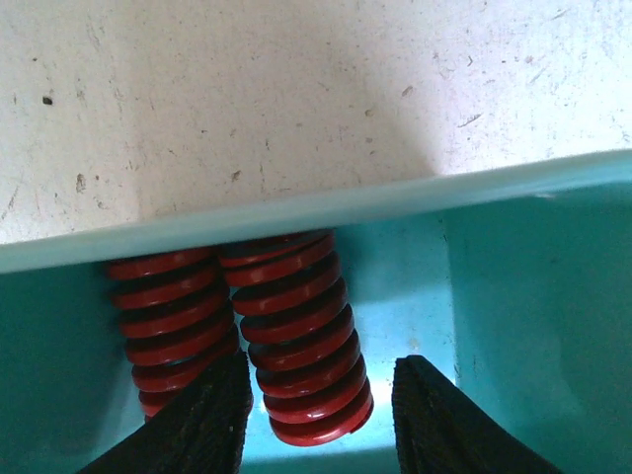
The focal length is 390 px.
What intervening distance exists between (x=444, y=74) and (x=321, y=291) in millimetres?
67

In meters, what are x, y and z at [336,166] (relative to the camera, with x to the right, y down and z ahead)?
(0.004, -0.021, 0.110)

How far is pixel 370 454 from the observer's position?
0.426 feet

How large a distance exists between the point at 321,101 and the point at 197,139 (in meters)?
0.037

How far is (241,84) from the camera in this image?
105mm

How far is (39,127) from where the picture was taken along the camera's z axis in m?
0.110

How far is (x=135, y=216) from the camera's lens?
0.379 ft

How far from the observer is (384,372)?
12.1cm

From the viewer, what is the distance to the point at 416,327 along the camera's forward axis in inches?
4.62

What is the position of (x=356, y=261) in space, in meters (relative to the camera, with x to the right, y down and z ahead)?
(0.010, 0.006, 0.113)

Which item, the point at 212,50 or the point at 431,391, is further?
the point at 212,50

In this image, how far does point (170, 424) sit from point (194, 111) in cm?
8.2

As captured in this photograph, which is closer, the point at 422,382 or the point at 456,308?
the point at 422,382

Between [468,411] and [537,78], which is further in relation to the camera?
[537,78]

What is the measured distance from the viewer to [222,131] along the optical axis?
109mm

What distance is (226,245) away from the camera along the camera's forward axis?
9.1cm

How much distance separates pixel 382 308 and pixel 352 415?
3.2 centimetres
